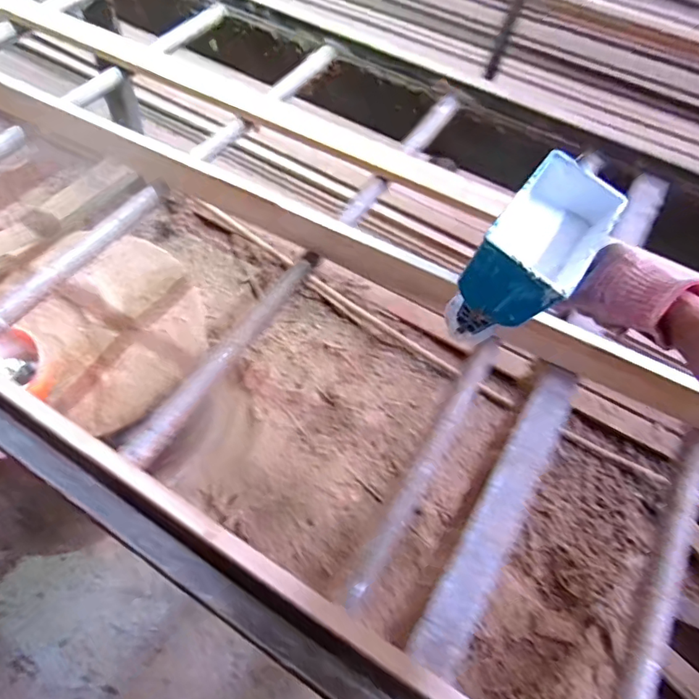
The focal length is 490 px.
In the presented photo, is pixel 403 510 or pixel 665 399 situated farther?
pixel 665 399

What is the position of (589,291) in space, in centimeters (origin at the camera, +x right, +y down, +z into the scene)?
(24.7, -5.7, 55.7)

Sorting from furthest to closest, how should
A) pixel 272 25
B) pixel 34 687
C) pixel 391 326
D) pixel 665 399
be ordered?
pixel 391 326 > pixel 272 25 > pixel 34 687 > pixel 665 399

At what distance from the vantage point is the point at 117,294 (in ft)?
3.785

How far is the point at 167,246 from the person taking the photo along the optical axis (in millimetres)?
1981

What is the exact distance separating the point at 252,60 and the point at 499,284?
1137 millimetres

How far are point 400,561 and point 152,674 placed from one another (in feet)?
2.310

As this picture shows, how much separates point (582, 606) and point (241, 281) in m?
1.534

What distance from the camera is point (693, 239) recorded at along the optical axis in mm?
1146

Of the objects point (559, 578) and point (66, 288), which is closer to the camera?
point (66, 288)

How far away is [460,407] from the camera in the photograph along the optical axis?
2.194 feet

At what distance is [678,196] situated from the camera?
1106 millimetres

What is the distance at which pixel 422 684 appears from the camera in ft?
1.418

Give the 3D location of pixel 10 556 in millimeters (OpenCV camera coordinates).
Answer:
(-943, 575, 1218)

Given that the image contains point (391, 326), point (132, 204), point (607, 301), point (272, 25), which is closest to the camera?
point (607, 301)

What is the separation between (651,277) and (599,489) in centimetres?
129.7

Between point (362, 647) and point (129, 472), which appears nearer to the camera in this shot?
point (362, 647)

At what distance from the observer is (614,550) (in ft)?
4.988

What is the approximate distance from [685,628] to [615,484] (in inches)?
16.82

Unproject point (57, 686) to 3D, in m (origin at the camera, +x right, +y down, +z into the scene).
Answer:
(-0.717, 0.829, 1.060)

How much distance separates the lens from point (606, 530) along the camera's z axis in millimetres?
1561

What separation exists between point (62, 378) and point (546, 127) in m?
1.162

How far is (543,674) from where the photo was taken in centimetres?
125.8
